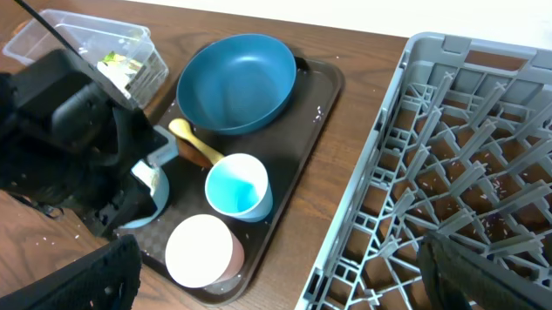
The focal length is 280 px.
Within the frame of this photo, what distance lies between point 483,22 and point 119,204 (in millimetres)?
547

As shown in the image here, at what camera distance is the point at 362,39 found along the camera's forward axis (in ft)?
1.668

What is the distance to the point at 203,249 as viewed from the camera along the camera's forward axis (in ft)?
1.014

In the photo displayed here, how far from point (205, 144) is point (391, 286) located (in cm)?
33.5

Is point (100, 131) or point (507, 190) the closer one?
point (100, 131)

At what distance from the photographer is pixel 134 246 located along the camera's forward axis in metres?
0.094

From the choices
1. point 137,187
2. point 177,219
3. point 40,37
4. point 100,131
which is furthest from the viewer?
point 40,37

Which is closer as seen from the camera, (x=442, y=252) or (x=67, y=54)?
(x=442, y=252)

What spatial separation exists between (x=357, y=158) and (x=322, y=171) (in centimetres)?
5.4

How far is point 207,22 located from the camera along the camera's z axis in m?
0.620

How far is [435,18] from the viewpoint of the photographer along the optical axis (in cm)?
44.3

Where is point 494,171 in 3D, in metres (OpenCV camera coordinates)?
(0.274, 0.021, 0.354)

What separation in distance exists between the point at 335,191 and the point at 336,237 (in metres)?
0.125

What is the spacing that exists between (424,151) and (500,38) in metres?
0.273

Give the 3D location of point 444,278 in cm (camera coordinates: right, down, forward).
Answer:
(4.6, 3.3, 7.6)

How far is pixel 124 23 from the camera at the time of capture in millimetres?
507

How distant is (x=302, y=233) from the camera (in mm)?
379

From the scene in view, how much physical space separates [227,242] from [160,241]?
15.8 centimetres

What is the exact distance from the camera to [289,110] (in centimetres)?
46.8

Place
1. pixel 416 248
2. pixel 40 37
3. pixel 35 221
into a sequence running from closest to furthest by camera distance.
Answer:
1. pixel 416 248
2. pixel 35 221
3. pixel 40 37

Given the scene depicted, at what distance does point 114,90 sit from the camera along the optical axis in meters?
0.263

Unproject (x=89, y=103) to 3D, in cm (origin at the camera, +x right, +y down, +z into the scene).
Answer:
(-15.3, -4.3, 22.9)

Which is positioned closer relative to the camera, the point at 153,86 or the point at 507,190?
the point at 507,190
